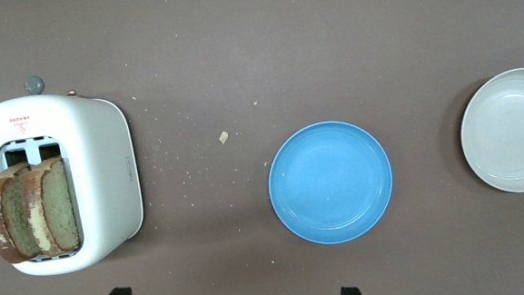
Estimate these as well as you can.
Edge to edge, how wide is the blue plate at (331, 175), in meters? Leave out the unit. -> 0.198
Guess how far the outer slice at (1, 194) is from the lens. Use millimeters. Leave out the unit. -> 367
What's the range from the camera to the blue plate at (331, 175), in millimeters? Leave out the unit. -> 578
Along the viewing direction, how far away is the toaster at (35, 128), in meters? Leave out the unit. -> 0.412
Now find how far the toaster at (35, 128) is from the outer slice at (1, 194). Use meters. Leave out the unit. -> 0.087
